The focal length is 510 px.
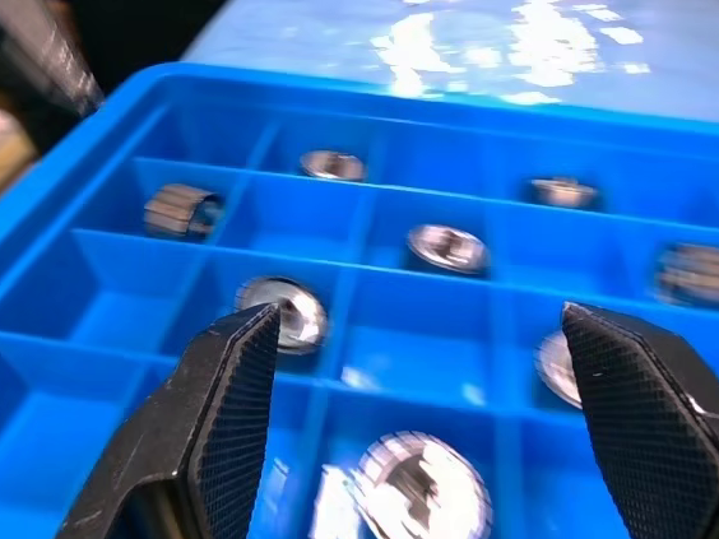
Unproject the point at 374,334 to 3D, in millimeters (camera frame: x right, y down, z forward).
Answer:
(6, 25, 196)

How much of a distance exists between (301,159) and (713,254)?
17.6 centimetres

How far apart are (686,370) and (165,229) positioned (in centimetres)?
18.0

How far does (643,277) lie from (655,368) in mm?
145

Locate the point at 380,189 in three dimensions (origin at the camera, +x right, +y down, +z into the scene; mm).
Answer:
(9, -34, 209)

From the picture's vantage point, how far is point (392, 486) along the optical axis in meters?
0.14

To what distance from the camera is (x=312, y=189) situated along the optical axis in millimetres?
214

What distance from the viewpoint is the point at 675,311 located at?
0.17 meters

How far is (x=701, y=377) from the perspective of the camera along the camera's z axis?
6.9 centimetres

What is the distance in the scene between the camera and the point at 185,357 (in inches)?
2.98

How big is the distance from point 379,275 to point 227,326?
0.10 m

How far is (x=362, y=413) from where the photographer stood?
0.498 ft

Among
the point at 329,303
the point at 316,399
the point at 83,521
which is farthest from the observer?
the point at 329,303

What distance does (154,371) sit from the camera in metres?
0.15

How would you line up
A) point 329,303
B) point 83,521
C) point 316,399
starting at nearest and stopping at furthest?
point 83,521 < point 316,399 < point 329,303

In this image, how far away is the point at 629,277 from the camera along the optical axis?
19.7 centimetres

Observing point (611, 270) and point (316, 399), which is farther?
point (611, 270)

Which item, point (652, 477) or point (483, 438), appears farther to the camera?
point (483, 438)

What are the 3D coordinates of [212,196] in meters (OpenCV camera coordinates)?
(-0.062, -0.030, 0.210)

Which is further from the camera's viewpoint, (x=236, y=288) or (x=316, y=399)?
(x=236, y=288)

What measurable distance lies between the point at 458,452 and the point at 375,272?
66 mm

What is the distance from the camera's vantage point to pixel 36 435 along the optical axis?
0.510 ft

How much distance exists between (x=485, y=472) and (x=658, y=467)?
0.09 meters
